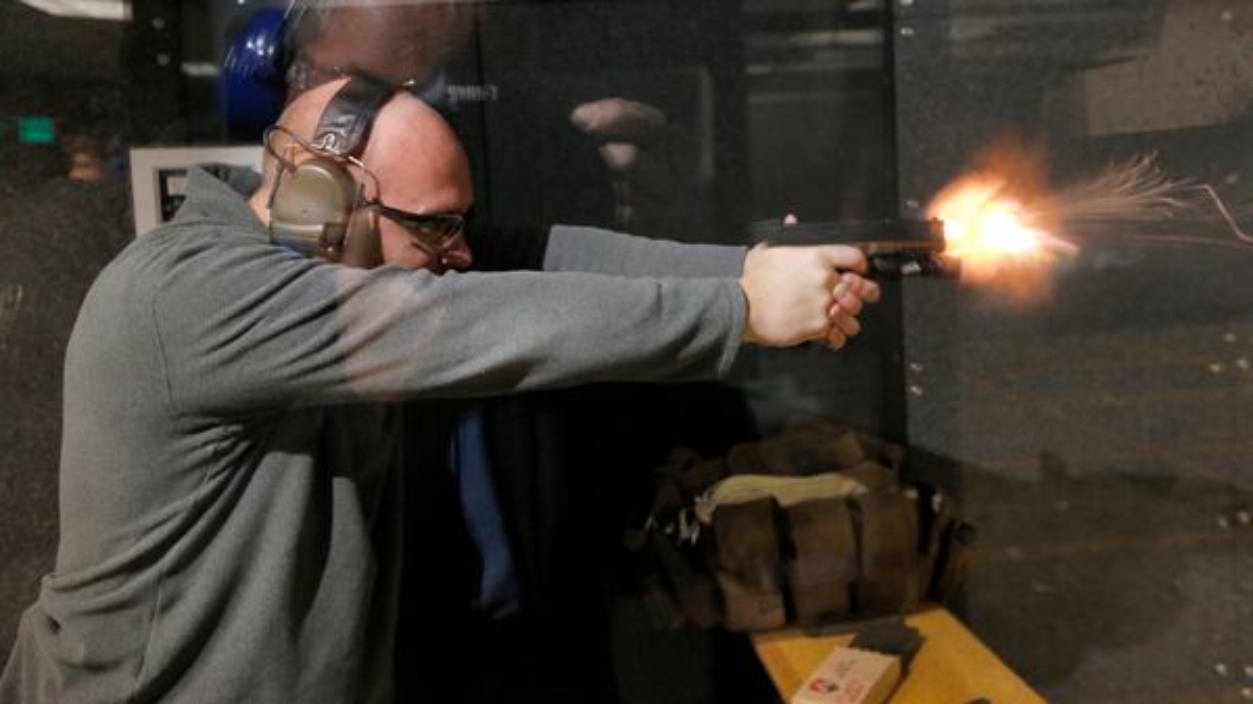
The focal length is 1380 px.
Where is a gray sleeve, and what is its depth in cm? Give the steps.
Location: (424, 333)
Endpoints: (157, 333), (742, 329)
Size in the image = √((742 - 157)² + (333 - 329)²) = 585 px
Physical size ≈ 53.4 cm
Depth = focal length · physical size / size in the image = 1380 · 53.4 / 585 = 126.0 cm
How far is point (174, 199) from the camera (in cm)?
139.7
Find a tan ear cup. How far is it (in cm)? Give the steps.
Location: (314, 207)
Endpoints: (301, 251), (328, 157)
Size in the image = √((328 - 301)² + (251 - 157)²) = 98 px
Physical size ≈ 9.2 cm
Depth = focal length · physical size / size in the image = 1380 · 9.2 / 98 = 129.6 cm
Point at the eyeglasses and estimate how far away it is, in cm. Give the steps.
Location: (424, 224)
Endpoints: (362, 205), (460, 235)
Size in the image = √((460 - 362)² + (235 - 205)²) = 102 px
Physical size ≈ 10.0 cm
Depth = focal length · physical size / size in the image = 1380 · 10.0 / 102 = 135.3 cm
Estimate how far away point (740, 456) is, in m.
1.787
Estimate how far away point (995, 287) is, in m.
1.967
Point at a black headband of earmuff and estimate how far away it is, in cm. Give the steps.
Location: (351, 115)
Endpoints: (326, 151), (376, 78)
Size in the image = √((376 - 326)² + (151 - 78)²) = 88 px
Physical size ≈ 8.4 cm
Depth = focal length · physical size / size in the image = 1380 · 8.4 / 88 = 131.7 cm
